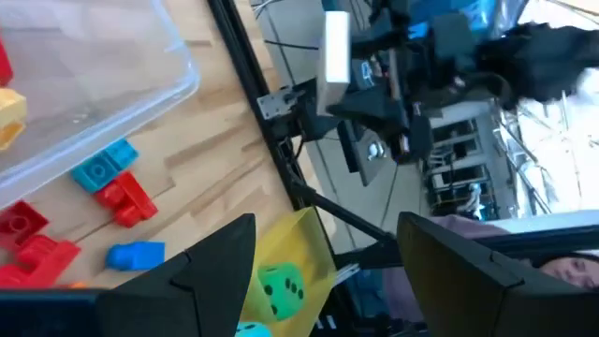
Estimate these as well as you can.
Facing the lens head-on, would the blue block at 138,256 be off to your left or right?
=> Right.
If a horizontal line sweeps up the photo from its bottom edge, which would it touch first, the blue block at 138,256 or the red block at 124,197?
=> The blue block.
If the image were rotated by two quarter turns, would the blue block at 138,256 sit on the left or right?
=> Right.
